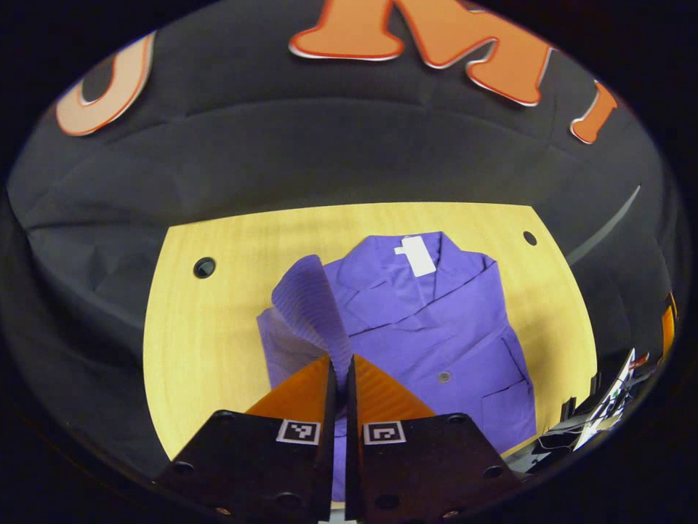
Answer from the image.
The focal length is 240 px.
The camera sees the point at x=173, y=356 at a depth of 33.2 cm.
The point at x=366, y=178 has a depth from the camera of 46.1 cm.
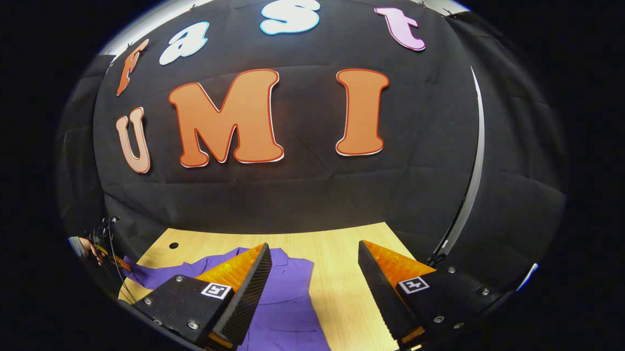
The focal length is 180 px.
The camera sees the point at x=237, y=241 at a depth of 64.3 cm.
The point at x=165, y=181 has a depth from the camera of 49.3 cm.
